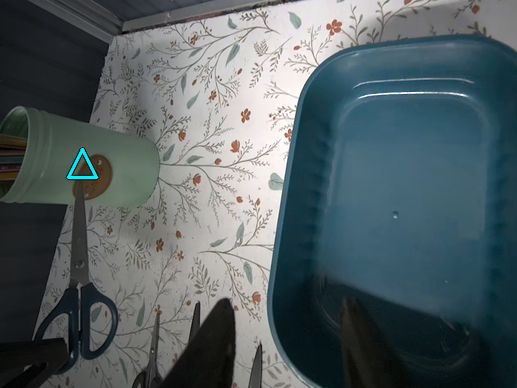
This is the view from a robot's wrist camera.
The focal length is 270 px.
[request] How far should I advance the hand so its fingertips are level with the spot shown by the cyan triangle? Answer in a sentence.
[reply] The axial distance from the jaws to the spot shown by the cyan triangle is 0.228m.
